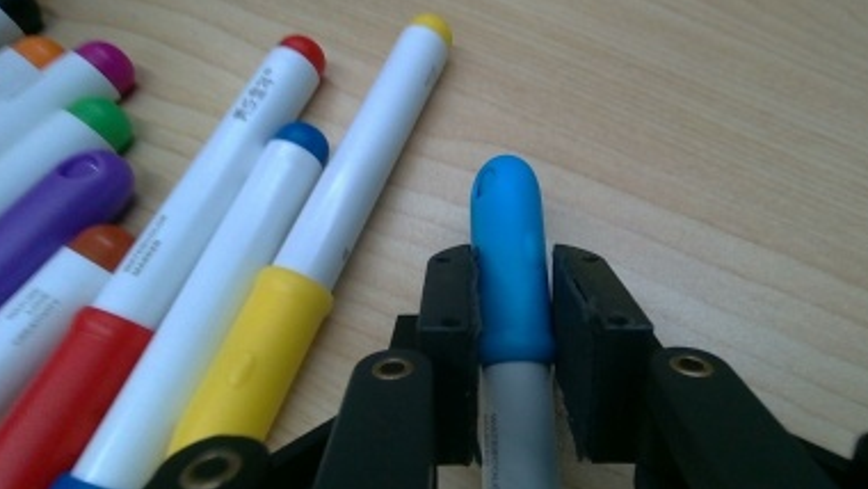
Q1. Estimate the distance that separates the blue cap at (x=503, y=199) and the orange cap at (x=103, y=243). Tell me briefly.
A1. Estimated: 9.1 centimeters.

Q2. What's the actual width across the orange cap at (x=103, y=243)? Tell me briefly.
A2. About 1.1 centimeters across.

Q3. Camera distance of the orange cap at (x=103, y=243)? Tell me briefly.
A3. About 11.2 centimeters from the camera.

